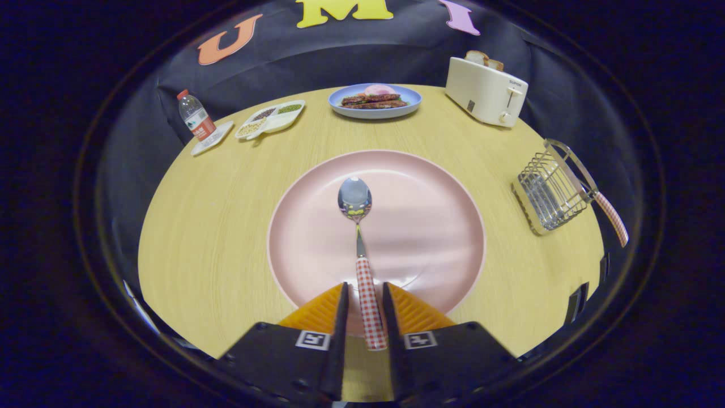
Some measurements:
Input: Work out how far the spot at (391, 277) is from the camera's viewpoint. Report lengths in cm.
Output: Around 14.8 centimeters
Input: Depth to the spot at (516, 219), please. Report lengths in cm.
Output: Around 18.0 centimeters
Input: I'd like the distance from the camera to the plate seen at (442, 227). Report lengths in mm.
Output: Around 172 millimeters
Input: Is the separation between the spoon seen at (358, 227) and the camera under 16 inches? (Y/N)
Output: Y
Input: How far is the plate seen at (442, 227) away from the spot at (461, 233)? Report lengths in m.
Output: Around 0.021 meters
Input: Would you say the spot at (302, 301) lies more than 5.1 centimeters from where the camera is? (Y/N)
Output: Y
